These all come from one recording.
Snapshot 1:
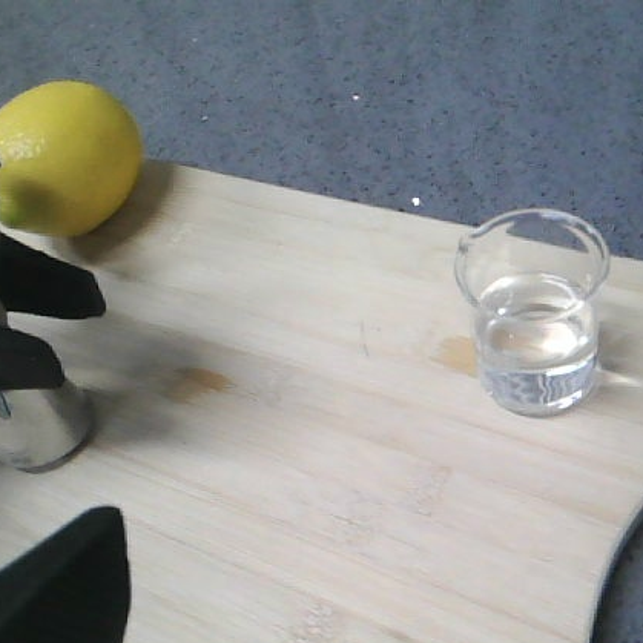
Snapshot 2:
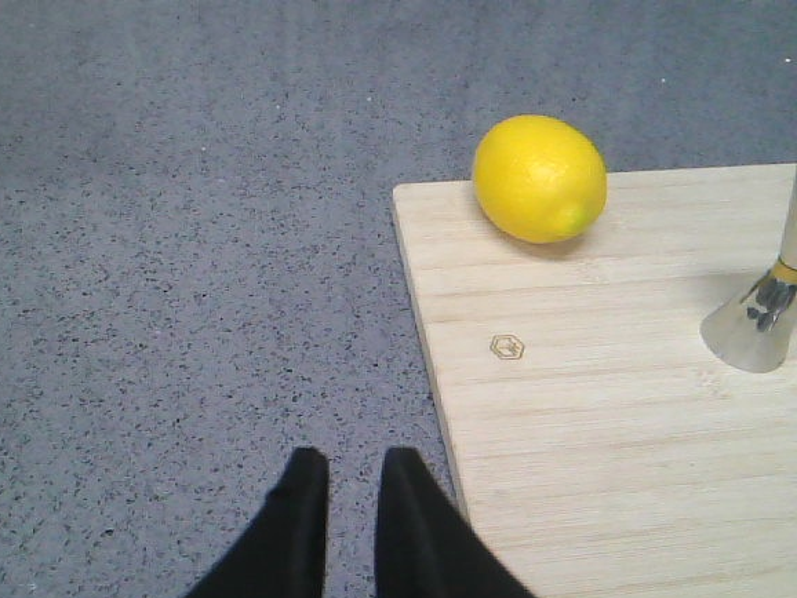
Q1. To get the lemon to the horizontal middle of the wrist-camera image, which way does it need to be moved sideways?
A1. left

